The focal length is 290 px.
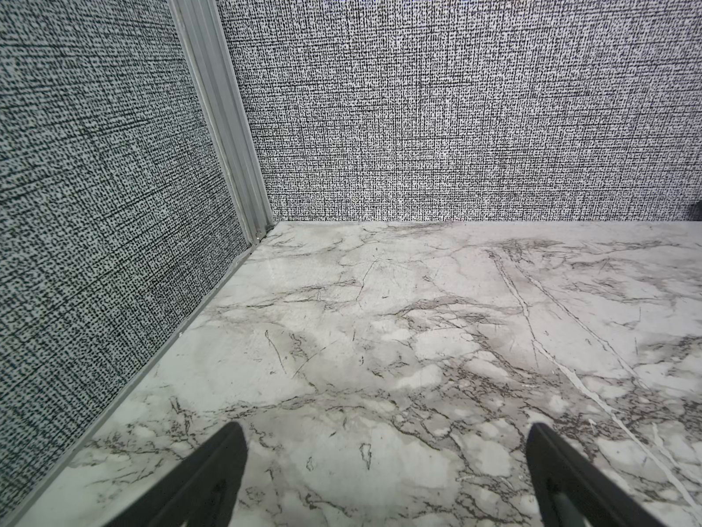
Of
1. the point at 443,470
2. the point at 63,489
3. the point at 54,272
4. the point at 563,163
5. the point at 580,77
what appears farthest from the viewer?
the point at 563,163

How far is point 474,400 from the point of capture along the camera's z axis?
0.215m

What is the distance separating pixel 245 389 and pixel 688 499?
30.4 cm

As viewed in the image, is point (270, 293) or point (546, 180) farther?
point (546, 180)

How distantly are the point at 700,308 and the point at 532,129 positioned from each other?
29.1cm

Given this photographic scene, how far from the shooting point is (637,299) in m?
0.270

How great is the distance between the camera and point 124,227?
34.7cm

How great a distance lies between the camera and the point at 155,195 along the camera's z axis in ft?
1.251

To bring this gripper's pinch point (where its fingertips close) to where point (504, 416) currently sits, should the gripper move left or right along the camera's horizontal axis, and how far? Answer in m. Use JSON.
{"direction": "right", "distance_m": 0.102}

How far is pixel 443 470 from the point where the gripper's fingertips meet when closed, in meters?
0.125

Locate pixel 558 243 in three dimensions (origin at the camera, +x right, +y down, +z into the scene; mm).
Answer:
(281, -25, 368)

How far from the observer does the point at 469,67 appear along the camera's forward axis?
1.314 feet

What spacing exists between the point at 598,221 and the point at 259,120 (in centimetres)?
54.7

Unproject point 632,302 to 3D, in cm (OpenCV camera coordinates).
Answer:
(28.9, 3.7, 26.8)

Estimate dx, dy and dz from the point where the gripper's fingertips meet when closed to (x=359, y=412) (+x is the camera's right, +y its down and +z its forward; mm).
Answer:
(-2, 53, 129)

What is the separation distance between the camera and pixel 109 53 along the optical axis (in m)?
0.333

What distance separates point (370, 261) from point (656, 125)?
17.53 inches

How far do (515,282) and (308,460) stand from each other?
0.880ft

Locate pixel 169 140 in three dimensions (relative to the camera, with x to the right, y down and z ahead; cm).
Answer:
(-22.5, -14.4, 40.2)

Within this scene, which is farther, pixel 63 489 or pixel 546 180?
pixel 546 180

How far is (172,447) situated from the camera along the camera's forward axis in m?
0.224

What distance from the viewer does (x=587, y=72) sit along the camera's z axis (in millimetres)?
369

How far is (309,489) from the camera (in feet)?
0.613

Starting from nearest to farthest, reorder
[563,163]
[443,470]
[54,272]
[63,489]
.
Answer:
1. [443,470]
2. [63,489]
3. [54,272]
4. [563,163]

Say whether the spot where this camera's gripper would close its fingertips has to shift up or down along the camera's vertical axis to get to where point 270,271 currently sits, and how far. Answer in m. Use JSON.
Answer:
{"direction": "up", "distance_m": 0.043}

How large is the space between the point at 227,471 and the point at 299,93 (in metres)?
0.486

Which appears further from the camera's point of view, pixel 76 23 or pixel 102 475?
pixel 76 23
